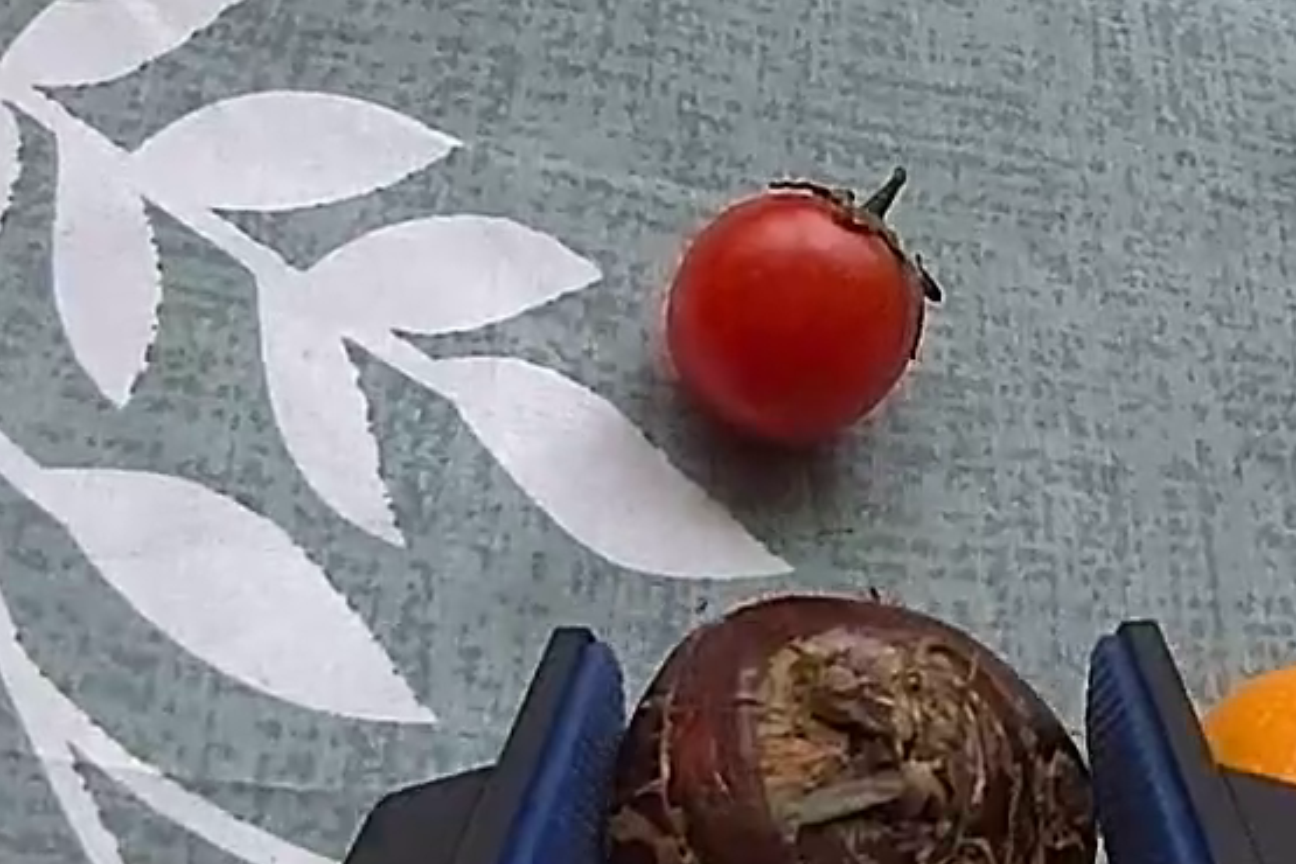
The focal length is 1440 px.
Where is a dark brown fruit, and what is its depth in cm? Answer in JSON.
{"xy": [848, 816], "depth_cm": 10.5}
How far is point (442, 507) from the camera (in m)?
0.147
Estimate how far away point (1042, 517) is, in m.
0.169
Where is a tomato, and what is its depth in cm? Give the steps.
Position in the image: (797, 288)
Edges: (666, 350), (927, 277)
Apparent size = √((927 - 666)² + (350 - 277)²) = 271 px
Real size ≈ 3.0 cm
Depth = focal length × real size / apparent size = 1440 × 3.0 / 271 = 15.9 cm
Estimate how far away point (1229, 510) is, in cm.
17.8
